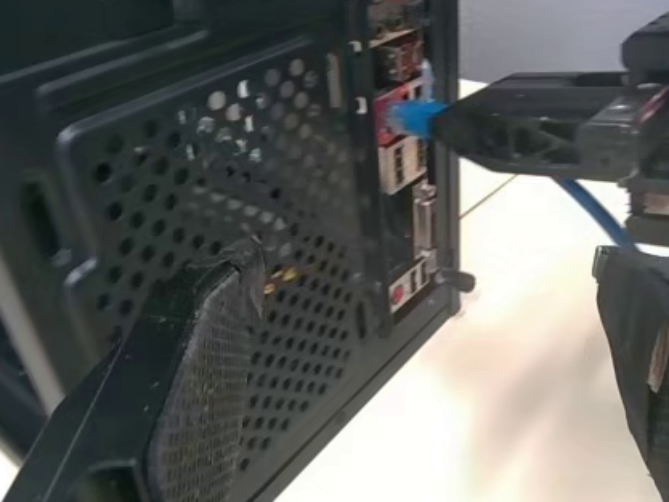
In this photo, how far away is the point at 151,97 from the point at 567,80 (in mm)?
124

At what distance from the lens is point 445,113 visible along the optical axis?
213 mm

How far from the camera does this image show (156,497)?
2.49 inches

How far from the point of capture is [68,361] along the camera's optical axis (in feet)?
0.53

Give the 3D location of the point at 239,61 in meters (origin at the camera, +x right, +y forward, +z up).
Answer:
(-0.026, 0.173, 0.052)

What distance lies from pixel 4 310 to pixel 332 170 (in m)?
0.11

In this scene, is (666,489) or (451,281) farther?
(451,281)

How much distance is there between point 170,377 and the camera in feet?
0.22

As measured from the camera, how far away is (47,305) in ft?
0.50

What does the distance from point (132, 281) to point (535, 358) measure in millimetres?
204

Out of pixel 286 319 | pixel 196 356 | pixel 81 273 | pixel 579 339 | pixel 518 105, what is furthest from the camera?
pixel 579 339

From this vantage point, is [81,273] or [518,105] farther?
[518,105]

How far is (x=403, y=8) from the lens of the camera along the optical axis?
225mm

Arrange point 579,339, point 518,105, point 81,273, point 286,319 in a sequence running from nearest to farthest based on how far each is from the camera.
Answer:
1. point 81,273
2. point 518,105
3. point 286,319
4. point 579,339

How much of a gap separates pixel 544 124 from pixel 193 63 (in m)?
0.10

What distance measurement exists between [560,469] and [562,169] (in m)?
0.14

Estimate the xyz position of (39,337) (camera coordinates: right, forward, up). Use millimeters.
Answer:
(-69, 153, -20)

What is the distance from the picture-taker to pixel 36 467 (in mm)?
63

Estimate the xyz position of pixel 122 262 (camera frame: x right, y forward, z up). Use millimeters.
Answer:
(-53, 163, -3)

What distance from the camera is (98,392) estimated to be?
0.223 feet

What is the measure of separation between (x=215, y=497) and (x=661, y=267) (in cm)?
6.4

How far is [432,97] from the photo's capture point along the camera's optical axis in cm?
25.7
